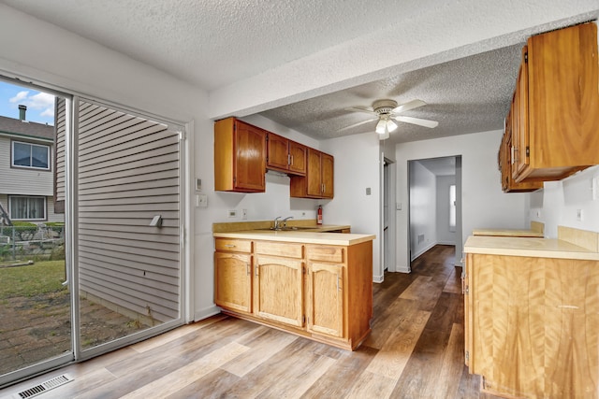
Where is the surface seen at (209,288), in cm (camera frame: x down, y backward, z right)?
(96, -309, -97)

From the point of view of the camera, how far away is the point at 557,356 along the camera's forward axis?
5.24 ft

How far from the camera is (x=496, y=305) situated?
1745 millimetres

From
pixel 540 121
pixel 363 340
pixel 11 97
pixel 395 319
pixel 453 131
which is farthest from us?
pixel 453 131

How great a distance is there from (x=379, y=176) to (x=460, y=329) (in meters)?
2.45

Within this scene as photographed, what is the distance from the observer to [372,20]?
6.36 ft

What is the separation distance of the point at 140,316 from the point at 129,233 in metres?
0.85

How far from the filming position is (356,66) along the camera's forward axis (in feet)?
7.07

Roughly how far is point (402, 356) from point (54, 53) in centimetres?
337

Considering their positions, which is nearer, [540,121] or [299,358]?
[540,121]

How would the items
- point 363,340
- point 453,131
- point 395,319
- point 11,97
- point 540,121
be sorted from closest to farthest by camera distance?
point 540,121, point 11,97, point 363,340, point 395,319, point 453,131

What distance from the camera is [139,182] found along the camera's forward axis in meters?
2.93

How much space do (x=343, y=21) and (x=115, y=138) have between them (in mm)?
2403

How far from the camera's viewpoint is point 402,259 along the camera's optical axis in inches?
206

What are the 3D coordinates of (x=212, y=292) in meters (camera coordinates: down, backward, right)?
(1.01, -3.13, -0.95)

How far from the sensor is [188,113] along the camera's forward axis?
2.91 metres

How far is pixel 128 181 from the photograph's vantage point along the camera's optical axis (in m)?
2.92

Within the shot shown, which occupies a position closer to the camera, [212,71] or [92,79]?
[92,79]

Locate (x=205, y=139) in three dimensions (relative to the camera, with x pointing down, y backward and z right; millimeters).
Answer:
(-643, -3078, -1009)

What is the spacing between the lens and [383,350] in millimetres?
2318

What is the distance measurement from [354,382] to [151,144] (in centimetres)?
279

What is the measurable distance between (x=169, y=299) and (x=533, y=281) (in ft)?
9.76

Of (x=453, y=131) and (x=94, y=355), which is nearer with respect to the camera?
(x=94, y=355)
